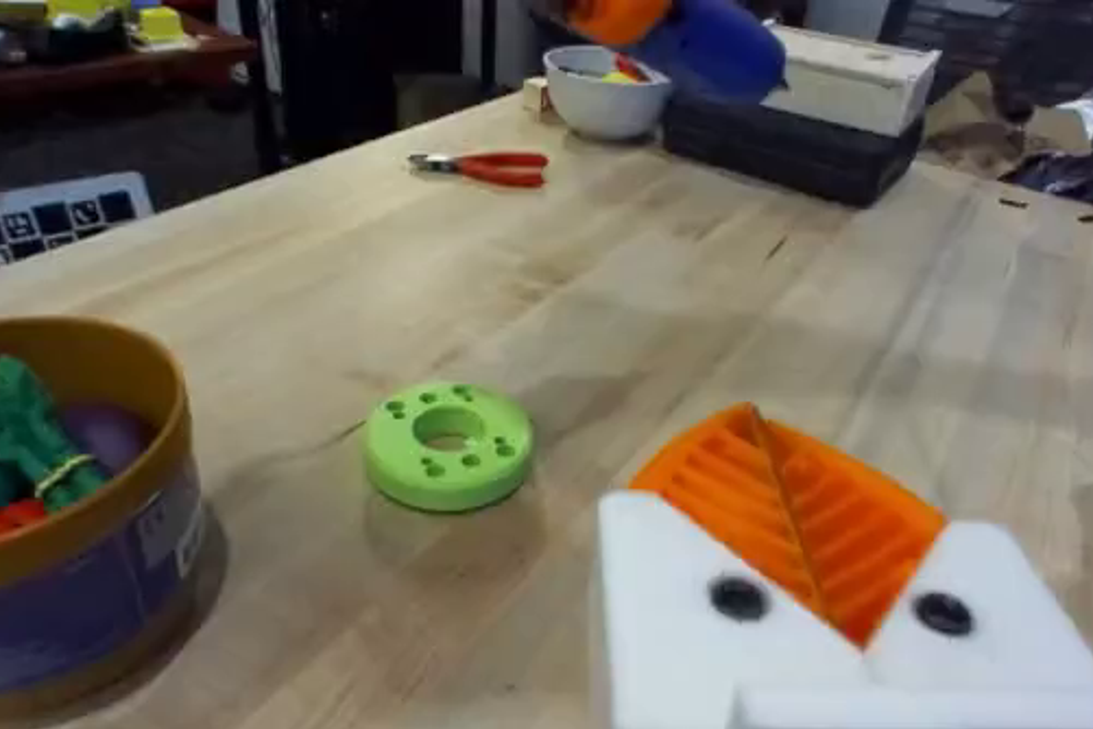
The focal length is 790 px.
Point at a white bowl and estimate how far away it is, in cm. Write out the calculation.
Pixel: (607, 110)
Edges: (547, 70), (657, 118)
Size in the image = sqrt((657 - 547)^2 + (118 - 70)^2) = 120 px
Physical size: about 12.5 cm
Depth = focal length * physical size / size in the image = 790 * 12.5 / 120 = 82.3 cm
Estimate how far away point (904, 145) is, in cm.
79.4
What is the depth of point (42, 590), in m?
0.252
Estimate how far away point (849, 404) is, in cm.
49.5
